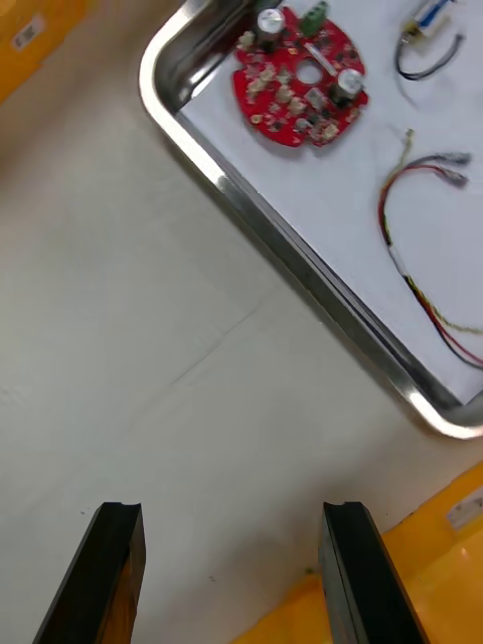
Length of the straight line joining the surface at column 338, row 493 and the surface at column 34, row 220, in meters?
0.311

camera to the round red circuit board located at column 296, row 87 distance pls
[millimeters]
267

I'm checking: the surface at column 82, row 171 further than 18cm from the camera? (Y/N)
Y

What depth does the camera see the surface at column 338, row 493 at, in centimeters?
31.4

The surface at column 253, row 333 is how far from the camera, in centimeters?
29.8

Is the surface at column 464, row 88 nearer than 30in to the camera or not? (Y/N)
Y

